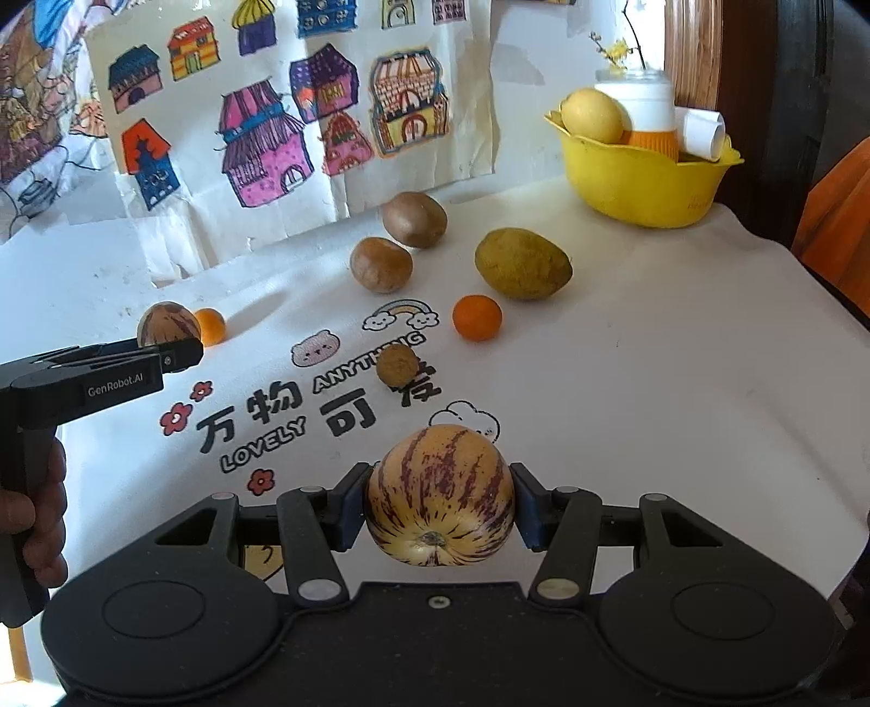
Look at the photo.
With left and right reversed by mistake, which of the paler striped melon or the white bottle at (642, 112) would be picked as 'the one on the left'? The white bottle
In image pixels, stepping by dx = x of the paler striped melon minus x of the yellow fruit at (591, 116) moves you which way, left or right? Left
Is less or more of the yellow fruit at (591, 116) found on the photo's right half than on its left half? More
If you slide a sheet of paper up over the printed photo from its bottom edge, which of the paler striped melon or the green-yellow pear-shaped fruit at (523, 264) gets hidden first? The paler striped melon
